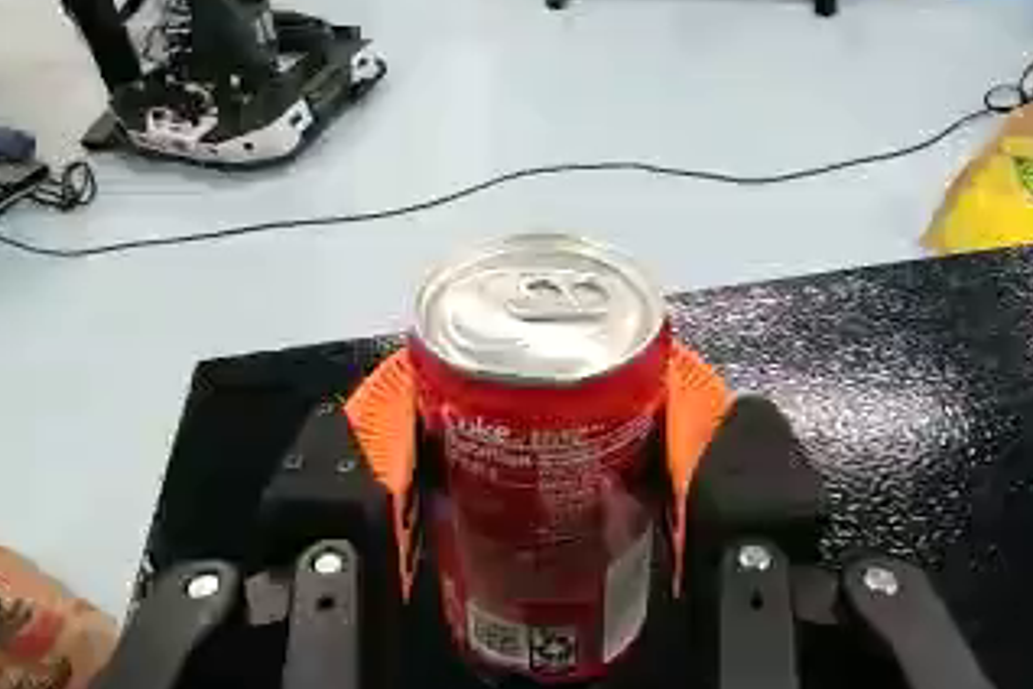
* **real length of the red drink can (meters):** 0.111
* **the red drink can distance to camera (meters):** 0.165
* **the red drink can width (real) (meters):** 0.044
